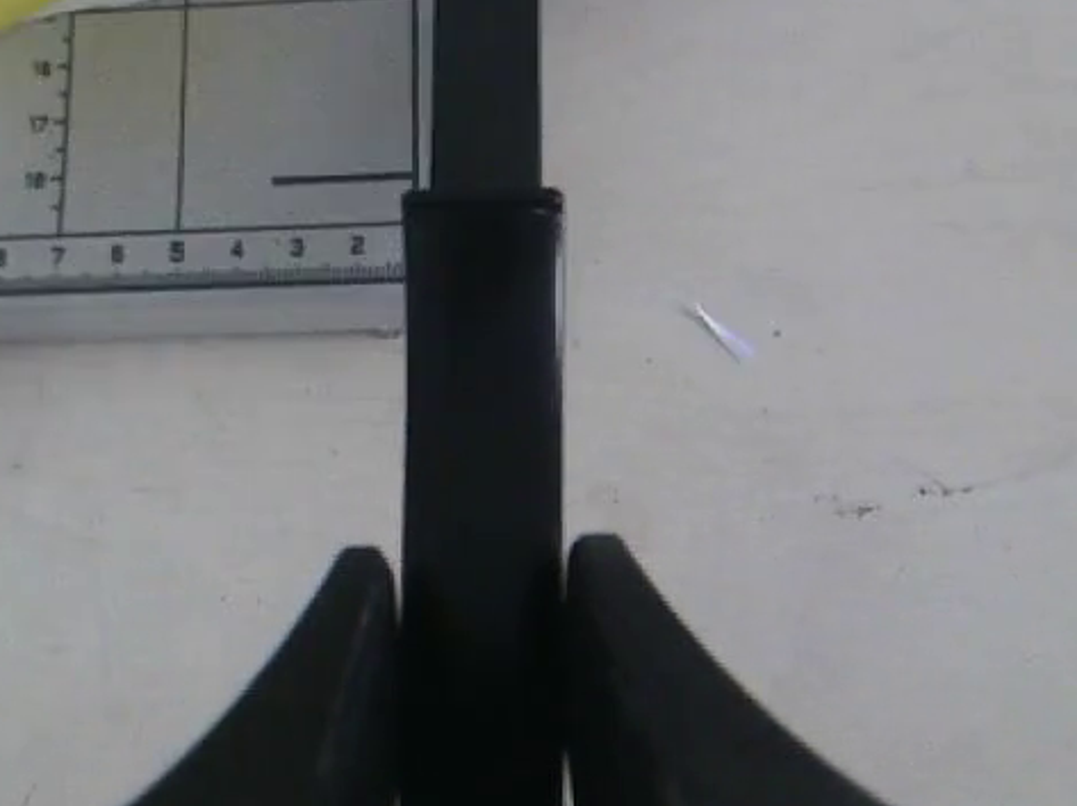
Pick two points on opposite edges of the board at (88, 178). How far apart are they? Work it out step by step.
Real span ≈ 5.8 cm
Opposite edges: (85, 11), (92, 335)
Span in pixels = sqrt((92 - 85)^2 + (335 - 11)^2) = 324 px
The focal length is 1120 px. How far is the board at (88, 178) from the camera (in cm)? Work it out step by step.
Depth = focal length * real span / span in pixels = 1120 * 5.8 / 324 = 20.0 cm
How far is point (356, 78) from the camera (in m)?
0.19
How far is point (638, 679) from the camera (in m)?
0.08
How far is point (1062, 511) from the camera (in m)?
0.20
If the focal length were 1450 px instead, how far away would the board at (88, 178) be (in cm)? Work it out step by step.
Depth = focal length * real span / span in pixels = 1450 * 5.8 / 324 = 26.0 cm
